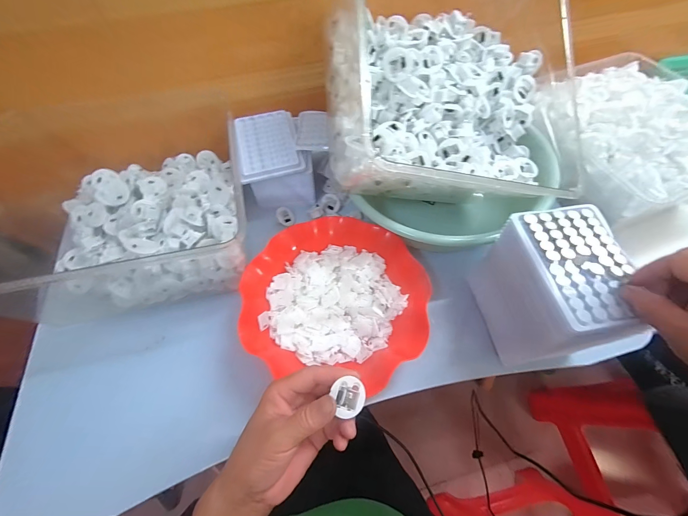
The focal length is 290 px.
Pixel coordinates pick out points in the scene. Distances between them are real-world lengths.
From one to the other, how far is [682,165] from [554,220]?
13.55 inches

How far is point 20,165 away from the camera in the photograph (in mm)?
487

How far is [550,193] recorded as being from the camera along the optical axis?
1.200ft

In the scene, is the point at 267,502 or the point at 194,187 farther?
the point at 194,187

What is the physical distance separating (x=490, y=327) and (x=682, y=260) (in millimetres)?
192

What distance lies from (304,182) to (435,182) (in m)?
0.21

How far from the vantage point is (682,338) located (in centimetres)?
21.5

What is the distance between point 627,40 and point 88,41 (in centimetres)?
192.3

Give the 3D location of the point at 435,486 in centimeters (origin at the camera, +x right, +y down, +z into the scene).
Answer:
(27.2, 67.9, 87.6)

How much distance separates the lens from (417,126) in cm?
38.0

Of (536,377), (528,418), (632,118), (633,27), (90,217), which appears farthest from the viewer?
(633,27)

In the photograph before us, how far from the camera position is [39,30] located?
0.35 metres

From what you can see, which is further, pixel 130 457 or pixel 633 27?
pixel 633 27

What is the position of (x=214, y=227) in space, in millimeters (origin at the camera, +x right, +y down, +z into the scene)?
(-155, -36, 353)

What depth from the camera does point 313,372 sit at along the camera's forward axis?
0.866 feet

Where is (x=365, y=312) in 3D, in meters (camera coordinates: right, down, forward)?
(0.029, 0.073, 0.393)

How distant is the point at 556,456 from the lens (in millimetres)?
841

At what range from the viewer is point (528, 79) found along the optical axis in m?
0.40

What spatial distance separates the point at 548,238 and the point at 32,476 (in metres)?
0.58

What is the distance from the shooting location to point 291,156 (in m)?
0.44

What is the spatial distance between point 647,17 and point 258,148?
1.79 metres

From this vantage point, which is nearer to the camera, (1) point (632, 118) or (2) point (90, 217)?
(2) point (90, 217)

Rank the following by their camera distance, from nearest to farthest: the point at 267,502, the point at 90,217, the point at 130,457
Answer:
the point at 267,502, the point at 130,457, the point at 90,217
